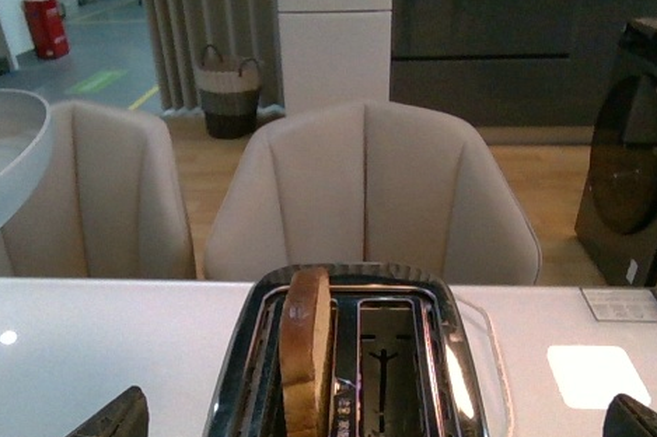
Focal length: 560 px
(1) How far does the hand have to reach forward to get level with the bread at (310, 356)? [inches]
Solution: around 6 inches
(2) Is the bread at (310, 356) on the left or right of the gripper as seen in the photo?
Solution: left
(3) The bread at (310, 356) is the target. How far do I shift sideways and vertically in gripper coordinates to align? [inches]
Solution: left: 1 inch, down: 4 inches
